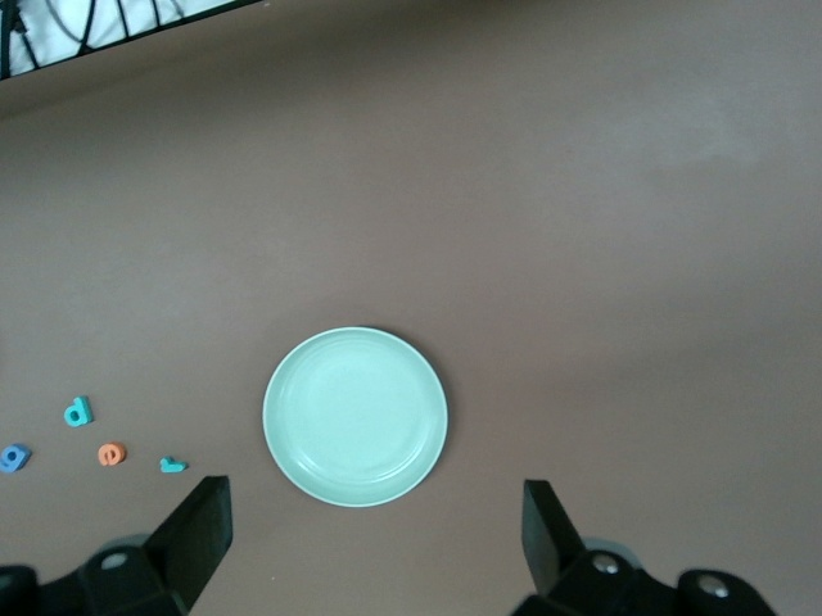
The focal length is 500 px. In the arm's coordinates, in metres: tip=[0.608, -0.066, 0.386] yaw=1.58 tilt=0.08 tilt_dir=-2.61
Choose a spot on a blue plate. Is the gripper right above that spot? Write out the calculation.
Blue plate: at (355, 410)
Spot straight below the gripper: (415, 350)
Error right in the picture ~ -0.068 m
Error up in the picture ~ -0.069 m
Picture right, in the arm's axes = (cos(yaw), sin(yaw)) = (cos(1.58), sin(1.58)) = (-0.009, 1.000)
Picture up, in the arm's axes = (-sin(yaw), cos(yaw)) = (-1.000, -0.009)
Move = error right * picture right + error up * picture up = -0.068 * (-0.009, 1.000) + (-0.069) * (-1.000, -0.009) = (0.070, -0.067) m
New position = tip + move = (0.608, -0.066) + (0.070, -0.067) = (0.678, -0.133) m
Length of the move = sqrt(0.070**2 + (-0.067)**2) = 0.097 m
Lined up (within 0.02 m)? 0.097 >= 0.02, so no
